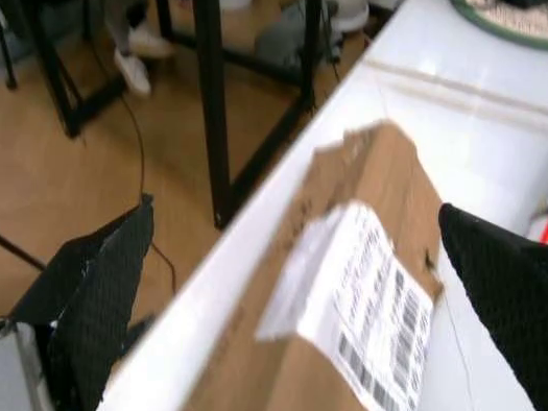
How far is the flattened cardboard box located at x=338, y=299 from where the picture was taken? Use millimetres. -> 163 mm
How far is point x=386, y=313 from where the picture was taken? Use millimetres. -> 181 mm
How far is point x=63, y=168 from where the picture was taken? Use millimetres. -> 1447 mm
